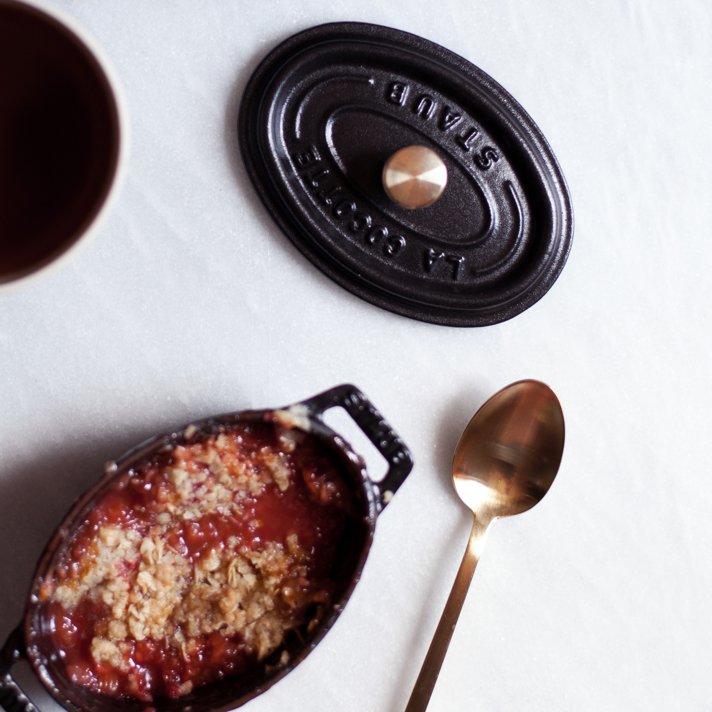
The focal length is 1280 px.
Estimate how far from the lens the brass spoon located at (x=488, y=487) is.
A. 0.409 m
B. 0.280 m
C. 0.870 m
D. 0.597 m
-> A.
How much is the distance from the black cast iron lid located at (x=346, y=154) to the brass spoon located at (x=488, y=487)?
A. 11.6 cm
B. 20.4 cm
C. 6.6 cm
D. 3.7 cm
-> A.
